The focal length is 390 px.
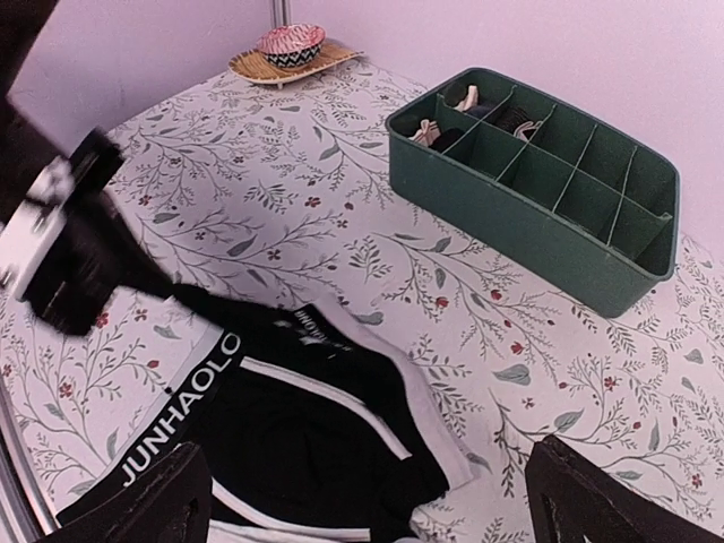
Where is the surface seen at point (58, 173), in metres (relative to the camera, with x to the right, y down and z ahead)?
(-0.153, -0.048, 0.147)

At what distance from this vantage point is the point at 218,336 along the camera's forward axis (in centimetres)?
30.5

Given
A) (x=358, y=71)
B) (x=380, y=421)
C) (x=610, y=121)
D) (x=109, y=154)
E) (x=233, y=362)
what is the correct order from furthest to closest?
1. (x=358, y=71)
2. (x=610, y=121)
3. (x=233, y=362)
4. (x=380, y=421)
5. (x=109, y=154)

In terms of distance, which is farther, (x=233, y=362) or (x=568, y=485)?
(x=233, y=362)

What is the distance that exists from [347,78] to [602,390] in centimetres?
57.8

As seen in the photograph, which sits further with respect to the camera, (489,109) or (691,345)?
(489,109)

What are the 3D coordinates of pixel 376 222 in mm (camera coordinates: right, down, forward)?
(12, -47, 389)

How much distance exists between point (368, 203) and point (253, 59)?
402 millimetres

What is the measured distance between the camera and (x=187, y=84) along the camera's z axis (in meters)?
0.630

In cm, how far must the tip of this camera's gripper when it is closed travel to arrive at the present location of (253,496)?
18.7

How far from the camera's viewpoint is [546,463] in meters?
0.082

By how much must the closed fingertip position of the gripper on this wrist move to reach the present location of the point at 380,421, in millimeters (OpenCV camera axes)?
(11, 59, 172)

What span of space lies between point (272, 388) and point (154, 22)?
630 mm

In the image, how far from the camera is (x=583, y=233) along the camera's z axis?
0.277 meters

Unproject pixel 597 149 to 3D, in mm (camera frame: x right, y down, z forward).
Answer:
(297, -151, 412)

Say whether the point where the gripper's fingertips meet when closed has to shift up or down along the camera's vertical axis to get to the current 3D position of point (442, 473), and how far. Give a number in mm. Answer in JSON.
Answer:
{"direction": "down", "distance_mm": 93}

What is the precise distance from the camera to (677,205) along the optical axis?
0.310 meters

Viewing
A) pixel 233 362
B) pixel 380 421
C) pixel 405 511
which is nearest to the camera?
pixel 405 511

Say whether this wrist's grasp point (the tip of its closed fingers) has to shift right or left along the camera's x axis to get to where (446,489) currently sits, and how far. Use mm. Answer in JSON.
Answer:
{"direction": "right", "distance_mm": 56}

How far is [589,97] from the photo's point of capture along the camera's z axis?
1.349 ft

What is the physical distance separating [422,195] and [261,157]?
0.208 m

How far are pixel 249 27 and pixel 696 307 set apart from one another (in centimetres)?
87.8

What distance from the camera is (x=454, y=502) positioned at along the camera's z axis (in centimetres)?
23.1

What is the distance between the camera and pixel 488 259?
364 mm

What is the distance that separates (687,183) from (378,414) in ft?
1.563

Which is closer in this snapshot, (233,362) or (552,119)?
(233,362)

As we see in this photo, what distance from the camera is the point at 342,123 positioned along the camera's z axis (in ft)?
1.645
